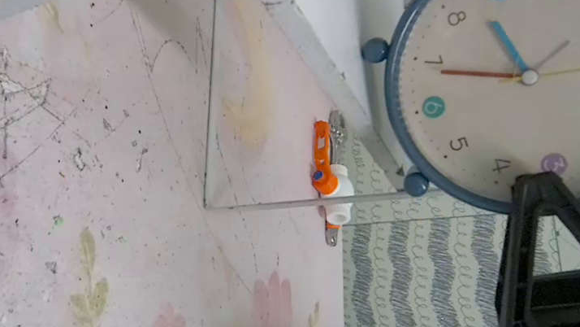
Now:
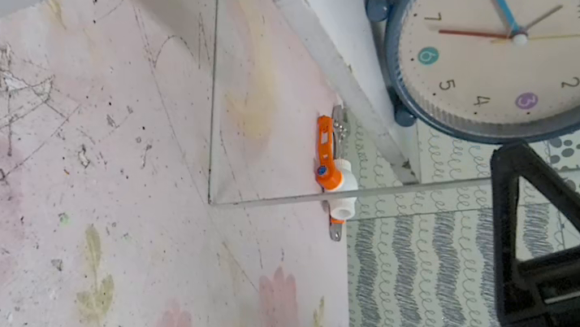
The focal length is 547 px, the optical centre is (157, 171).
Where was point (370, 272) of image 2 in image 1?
[365, 277]
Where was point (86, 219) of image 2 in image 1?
[81, 222]
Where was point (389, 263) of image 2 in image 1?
[385, 268]
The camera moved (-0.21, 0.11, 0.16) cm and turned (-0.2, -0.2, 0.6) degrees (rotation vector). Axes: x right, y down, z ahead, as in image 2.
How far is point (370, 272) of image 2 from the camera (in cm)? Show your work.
In image 1: (365, 277)
Lens distortion: small, but non-square pixels can throw off triangulation
Estimated depth ≈ 84.7 cm
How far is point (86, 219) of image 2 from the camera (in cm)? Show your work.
In image 1: (81, 222)
Lens distortion: small
With the camera's turn undone = (81, 222) rotated by (0.2, 0.2, -0.6) degrees = (83, 221)
Disparity in x = 83 - 86 = -3 px, too small to triangulate
Estimated depth ≈ 33.1 cm
